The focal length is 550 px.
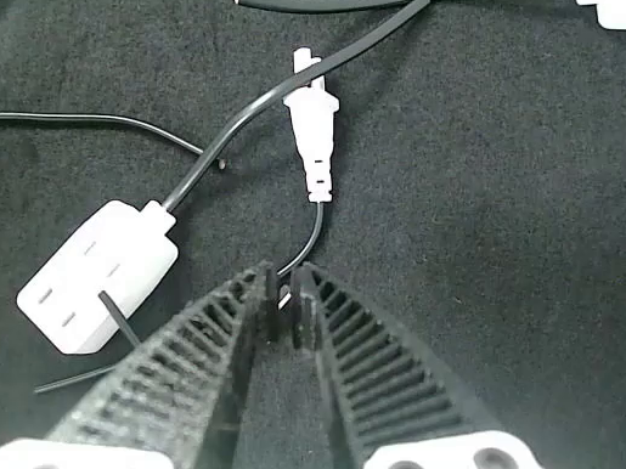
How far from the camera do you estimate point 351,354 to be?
10.6cm

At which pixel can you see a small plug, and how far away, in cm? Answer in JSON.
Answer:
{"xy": [314, 143], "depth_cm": 18.9}

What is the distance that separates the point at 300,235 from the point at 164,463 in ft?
0.403

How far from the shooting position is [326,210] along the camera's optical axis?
0.196 m

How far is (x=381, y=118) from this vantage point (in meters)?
0.199

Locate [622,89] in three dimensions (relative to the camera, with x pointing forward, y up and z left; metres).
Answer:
(0.189, 0.050, -0.107)

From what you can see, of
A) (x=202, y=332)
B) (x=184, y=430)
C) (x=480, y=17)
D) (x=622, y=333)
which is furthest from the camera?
(x=480, y=17)

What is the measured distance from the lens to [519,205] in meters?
0.187

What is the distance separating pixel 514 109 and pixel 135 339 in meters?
0.151

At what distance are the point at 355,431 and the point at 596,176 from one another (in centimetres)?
14.0

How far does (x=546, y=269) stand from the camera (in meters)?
0.183

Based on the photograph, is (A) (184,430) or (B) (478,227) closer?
(A) (184,430)

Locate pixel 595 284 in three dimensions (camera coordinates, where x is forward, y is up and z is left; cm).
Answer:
(18.0, -1.6, -9.1)

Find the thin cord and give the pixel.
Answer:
[320,215]

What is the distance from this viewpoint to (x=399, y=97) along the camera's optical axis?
20.0cm

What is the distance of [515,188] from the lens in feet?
0.618

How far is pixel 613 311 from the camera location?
17.8cm

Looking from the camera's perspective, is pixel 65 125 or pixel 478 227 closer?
pixel 478 227

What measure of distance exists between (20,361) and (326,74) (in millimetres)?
153
